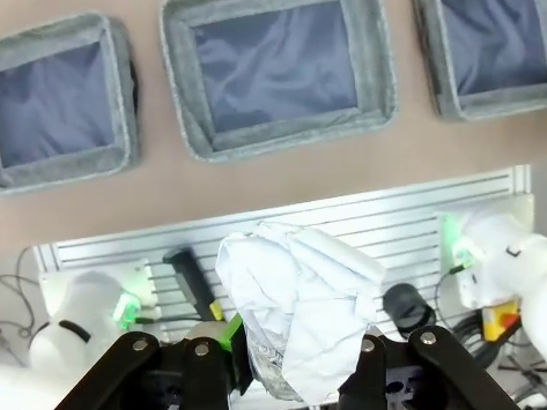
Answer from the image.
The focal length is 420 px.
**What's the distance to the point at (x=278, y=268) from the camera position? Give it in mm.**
about 113 mm

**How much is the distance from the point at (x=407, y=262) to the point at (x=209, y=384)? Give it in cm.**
about 78.0 cm

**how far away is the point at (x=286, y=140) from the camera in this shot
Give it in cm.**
about 53.0 cm

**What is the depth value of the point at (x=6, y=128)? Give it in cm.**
about 56.5 cm

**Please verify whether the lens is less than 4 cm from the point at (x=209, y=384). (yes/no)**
no

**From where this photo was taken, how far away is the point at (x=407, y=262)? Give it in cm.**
about 81.9 cm

